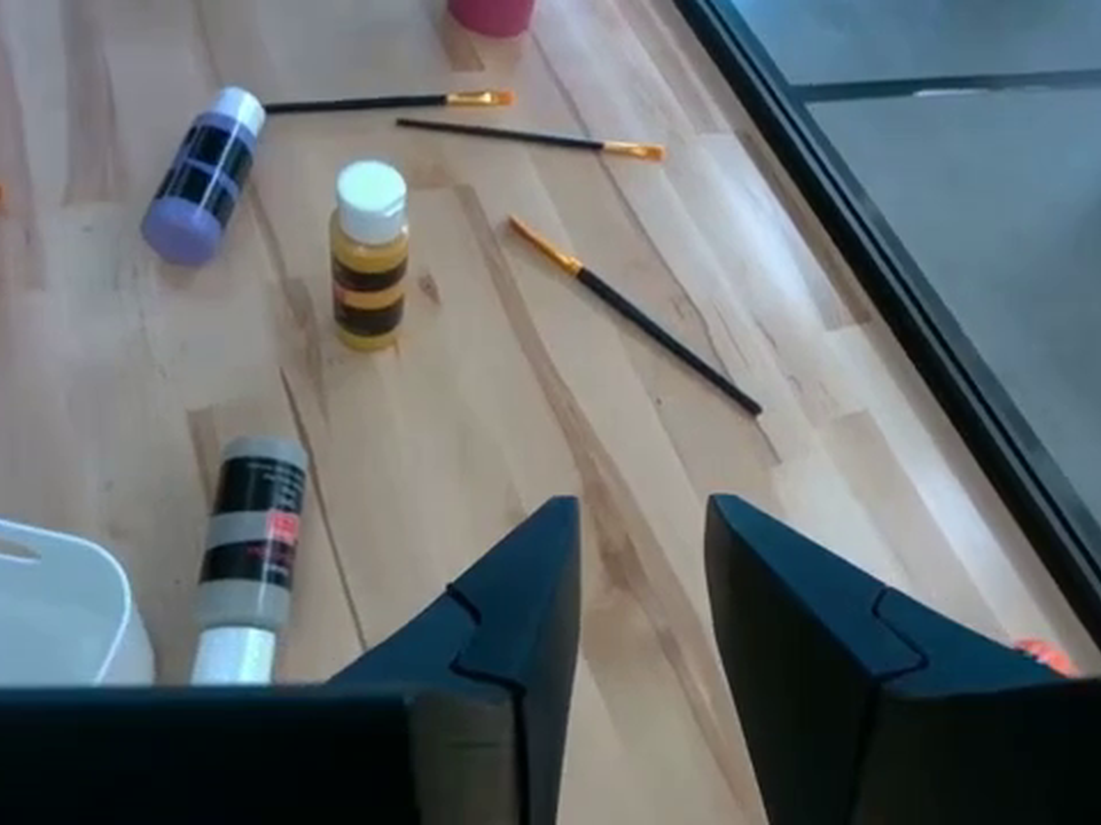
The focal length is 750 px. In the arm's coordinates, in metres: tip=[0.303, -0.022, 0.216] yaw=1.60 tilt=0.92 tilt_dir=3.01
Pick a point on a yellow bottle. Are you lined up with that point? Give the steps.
Yellow bottle: at (370, 218)
Going straight down, the gripper lands at: (497, 737)
Gap right in the image: about -0.073 m
Gap up in the image: about 0.176 m
Image right, in the arm's axes = (cos(yaw), sin(yaw)) = (cos(1.60), sin(1.60)) = (-0.029, 1.000)
Image up, in the arm's axes = (-sin(yaw), cos(yaw)) = (-1.000, -0.029)
Move = gap right * image right + gap up * image up = -0.073 * (-0.029, 1.000) + 0.176 * (-1.000, -0.029) = (-0.174, -0.078) m
New position = tip + move = (0.303, -0.022) + (-0.174, -0.078) = (0.129, -0.100) m
Length of the move = sqrt((-0.174)^2 + (-0.078)^2) = 0.191 m
Lined up (within 0.02 m)? 0.191 >= 0.02, so no
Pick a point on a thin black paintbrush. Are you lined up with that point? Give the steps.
Thin black paintbrush: at (558, 255)
Going straight down, the gripper lands at: (497, 737)
Gap right in the image: about 0.016 m
Gap up in the image: about 0.254 m
Image right, in the arm's axes = (cos(yaw), sin(yaw)) = (cos(1.60), sin(1.60)) = (-0.029, 1.000)
Image up, in the arm's axes = (-sin(yaw), cos(yaw)) = (-1.000, -0.029)
Move = gap right * image right + gap up * image up = 0.016 * (-0.029, 1.000) + 0.254 * (-1.000, -0.029) = (-0.254, 0.009) m
New position = tip + move = (0.303, -0.022) + (-0.254, 0.009) = (0.049, -0.013) m
Length of the move = sqrt((-0.254)^2 + 0.009^2) = 0.254 m
Lined up (within 0.02 m)? 0.254 >= 0.02, so no
